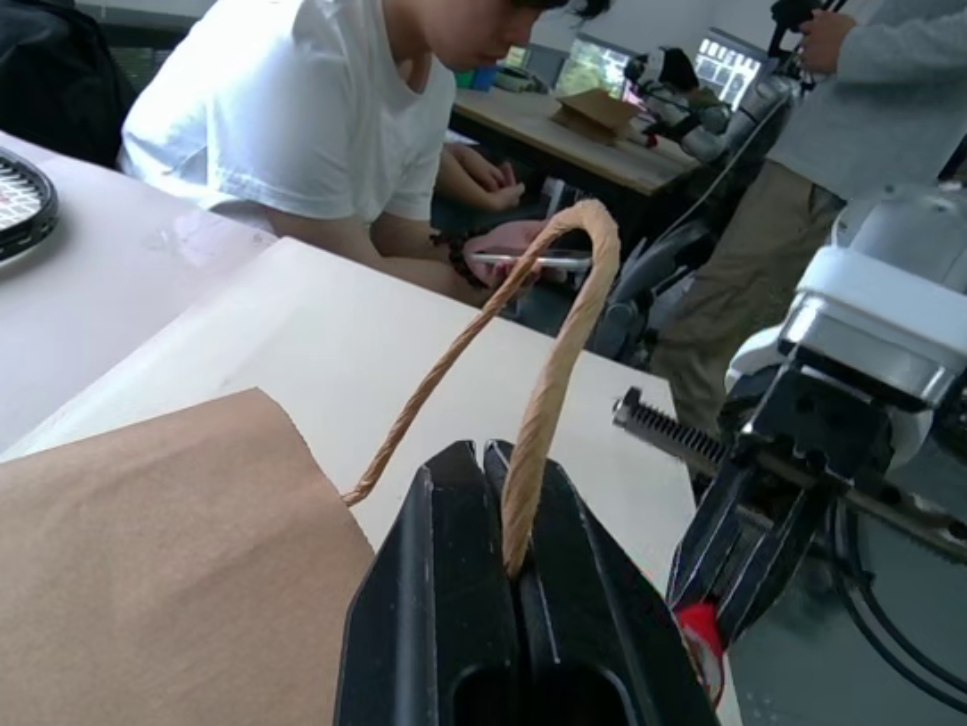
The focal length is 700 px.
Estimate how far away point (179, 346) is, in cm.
44.7
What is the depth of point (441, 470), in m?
0.079
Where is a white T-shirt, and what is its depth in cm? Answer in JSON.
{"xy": [284, 107], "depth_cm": 71.7}
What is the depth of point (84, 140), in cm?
79.1
